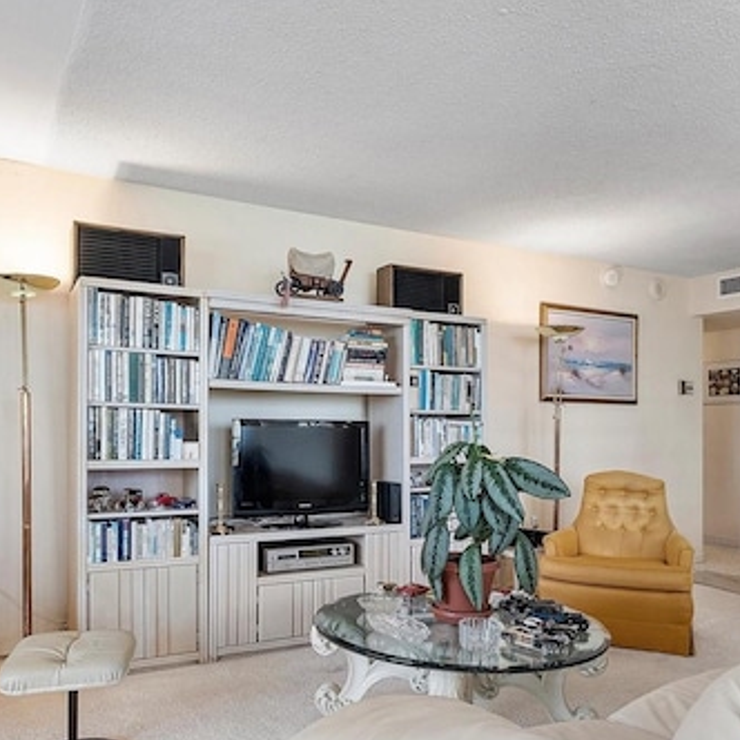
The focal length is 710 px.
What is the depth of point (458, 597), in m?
2.547
